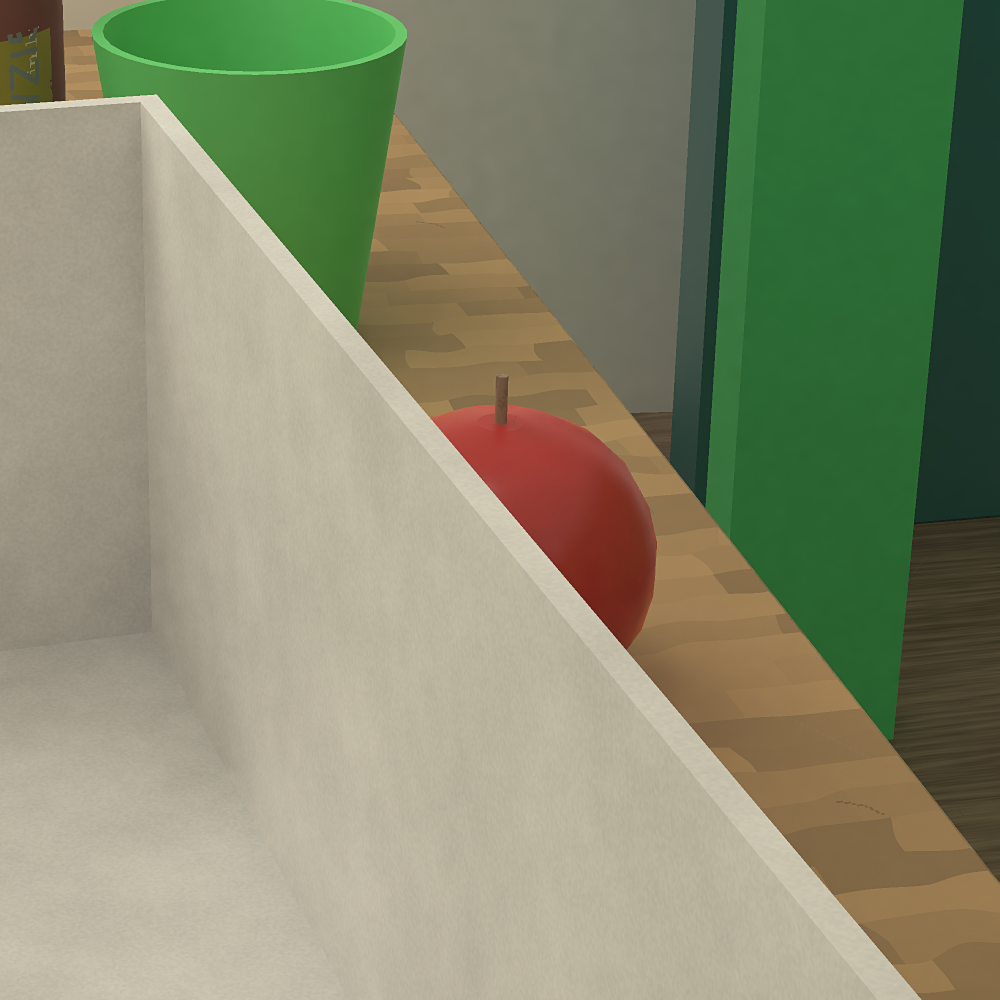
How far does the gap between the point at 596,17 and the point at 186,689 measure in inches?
87.61

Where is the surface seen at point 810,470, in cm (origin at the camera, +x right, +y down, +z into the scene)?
(23.4, -2.2, 220.2)

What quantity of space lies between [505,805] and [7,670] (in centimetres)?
22.6

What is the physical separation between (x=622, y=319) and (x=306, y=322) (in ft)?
7.957

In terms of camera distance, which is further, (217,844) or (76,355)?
(76,355)

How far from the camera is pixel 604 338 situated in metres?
2.899

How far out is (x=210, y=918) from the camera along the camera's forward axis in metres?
0.523

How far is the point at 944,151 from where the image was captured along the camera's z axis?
83.54 inches

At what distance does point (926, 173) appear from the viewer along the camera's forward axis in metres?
2.125

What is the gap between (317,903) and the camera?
1.687 ft

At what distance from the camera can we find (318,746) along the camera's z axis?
1.644 ft

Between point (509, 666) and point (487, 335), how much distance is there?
408 mm

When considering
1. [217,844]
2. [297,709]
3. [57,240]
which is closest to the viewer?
[297,709]

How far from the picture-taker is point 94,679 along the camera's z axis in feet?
1.982

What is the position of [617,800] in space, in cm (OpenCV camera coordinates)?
(1.5, 3.7, 36.3)

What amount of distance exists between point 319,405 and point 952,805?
1.819 metres

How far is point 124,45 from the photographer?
2.569ft

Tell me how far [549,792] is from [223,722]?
0.628ft

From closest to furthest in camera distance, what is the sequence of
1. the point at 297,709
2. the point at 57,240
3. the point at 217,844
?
the point at 297,709 < the point at 217,844 < the point at 57,240

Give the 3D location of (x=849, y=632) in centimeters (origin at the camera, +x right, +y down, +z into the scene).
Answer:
(27.1, 10.3, 227.0)

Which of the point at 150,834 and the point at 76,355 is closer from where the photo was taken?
the point at 150,834

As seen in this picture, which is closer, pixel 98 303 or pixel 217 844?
pixel 217 844

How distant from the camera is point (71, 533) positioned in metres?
0.609
